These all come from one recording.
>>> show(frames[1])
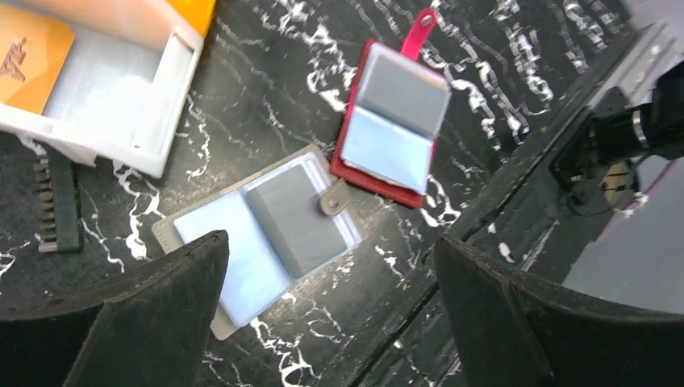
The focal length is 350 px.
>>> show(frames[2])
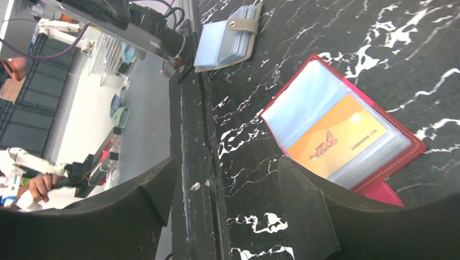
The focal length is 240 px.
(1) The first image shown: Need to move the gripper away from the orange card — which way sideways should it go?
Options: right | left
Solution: right
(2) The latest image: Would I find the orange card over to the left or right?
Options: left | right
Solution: right
